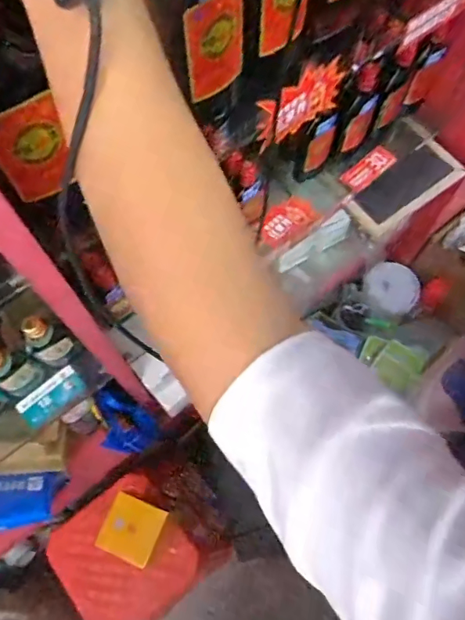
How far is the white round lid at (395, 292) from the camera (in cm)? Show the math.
Opposite edges: (362, 288), (421, 288)
Actual span ≈ 17.6 cm
Span in the image = 421 - 362 = 59 px
Focal length ≈ 480 px
Depth = focal length * actual span / span in the image = 480 * 17.6 / 59 = 143.2 cm
